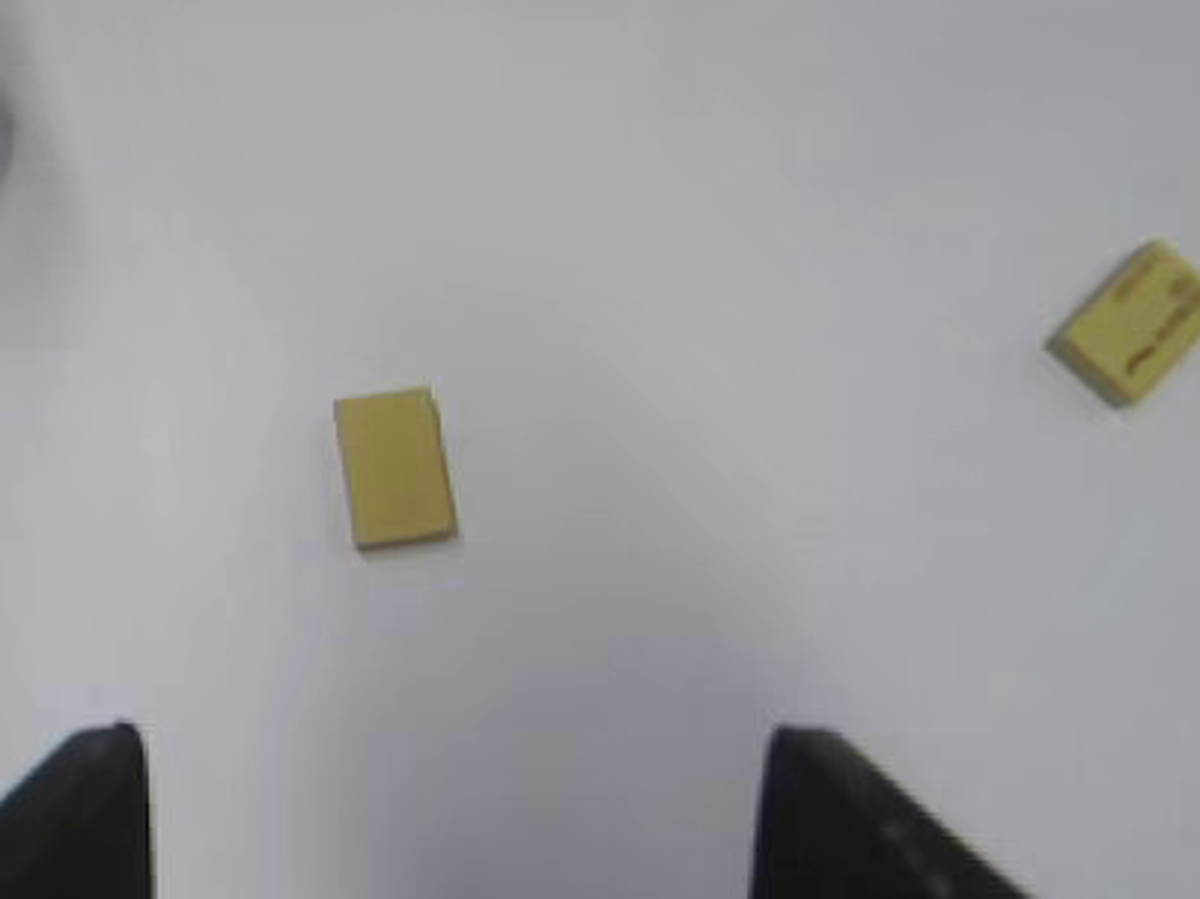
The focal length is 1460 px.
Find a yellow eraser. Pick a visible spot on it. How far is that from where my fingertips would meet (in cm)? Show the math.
Where the fingertips would meet: at (446, 829), depth ≈ 12.0 cm
Yellow eraser: at (1153, 308), depth ≈ 31.7 cm
Ahead = object depth - fingertip depth = 31.7 - 12.0 = 19.7 cm
Right of the fingertips ≈ 15.6 cm
Down from the fingertips ≈ -6.1 cm
Straight-line distance = √(ahead² + right² + down²) = √(19.7² + 15.6² + (-6.1)²) = 25.9 cm
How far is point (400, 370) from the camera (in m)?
0.325
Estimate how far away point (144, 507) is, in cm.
31.8
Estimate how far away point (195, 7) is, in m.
0.345
